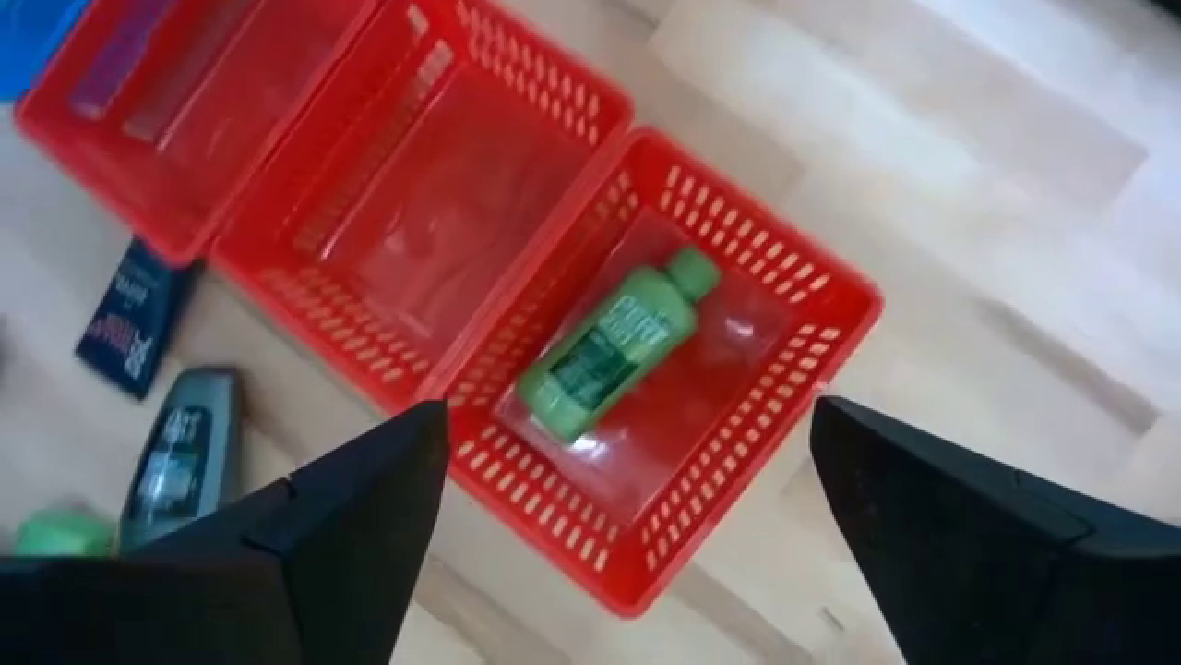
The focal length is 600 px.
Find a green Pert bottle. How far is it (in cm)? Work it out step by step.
Pixel: (637, 326)
Opposite edges: (537, 419), (710, 258)
Size in pixels = √((710 - 537)² + (419 - 258)²) = 236 px
Physical size ≈ 10.1 cm
Distance = focal length · physical size / size in pixels = 600 · 10.1 / 236 = 25.7 cm
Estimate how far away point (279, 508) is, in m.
0.066
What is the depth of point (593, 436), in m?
0.280
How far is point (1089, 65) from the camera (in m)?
0.262
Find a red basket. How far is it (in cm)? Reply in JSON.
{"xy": [174, 91], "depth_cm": 30.2}
